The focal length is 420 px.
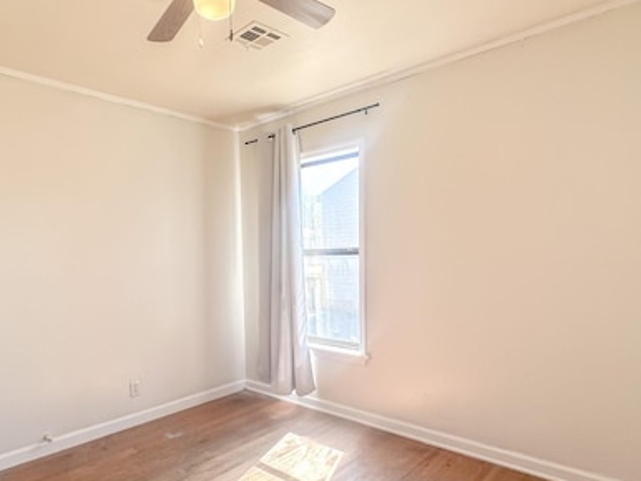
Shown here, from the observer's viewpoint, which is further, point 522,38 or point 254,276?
point 254,276

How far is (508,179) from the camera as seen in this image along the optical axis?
8.79ft

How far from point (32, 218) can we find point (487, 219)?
113 inches

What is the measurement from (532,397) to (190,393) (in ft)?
8.44

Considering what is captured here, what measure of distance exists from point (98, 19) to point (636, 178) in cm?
277

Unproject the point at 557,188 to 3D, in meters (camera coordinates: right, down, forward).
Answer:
(1.26, -0.26, 2.54)

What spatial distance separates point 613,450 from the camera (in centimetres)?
230

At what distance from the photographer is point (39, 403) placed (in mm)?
2468

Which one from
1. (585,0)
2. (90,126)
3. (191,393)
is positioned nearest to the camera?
(585,0)

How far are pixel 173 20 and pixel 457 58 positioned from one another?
1820 millimetres

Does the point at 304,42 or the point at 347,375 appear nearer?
the point at 304,42

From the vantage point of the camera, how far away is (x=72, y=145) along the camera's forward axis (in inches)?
110

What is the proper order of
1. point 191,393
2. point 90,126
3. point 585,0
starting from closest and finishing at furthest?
1. point 585,0
2. point 90,126
3. point 191,393

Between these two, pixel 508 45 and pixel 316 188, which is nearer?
pixel 508 45

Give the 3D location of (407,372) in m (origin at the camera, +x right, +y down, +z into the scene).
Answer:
(0.60, 0.96, 2.99)

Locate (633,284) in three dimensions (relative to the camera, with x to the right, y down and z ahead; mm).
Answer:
(1538, 247, 2314)

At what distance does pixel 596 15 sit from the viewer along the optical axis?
2.49 m

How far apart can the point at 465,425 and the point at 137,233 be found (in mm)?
2722

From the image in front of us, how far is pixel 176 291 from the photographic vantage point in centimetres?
342

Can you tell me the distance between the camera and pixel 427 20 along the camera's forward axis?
243 centimetres

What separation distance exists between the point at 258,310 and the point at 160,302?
3.08ft

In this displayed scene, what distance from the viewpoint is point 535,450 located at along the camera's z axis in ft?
8.22

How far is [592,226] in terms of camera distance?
2.43m
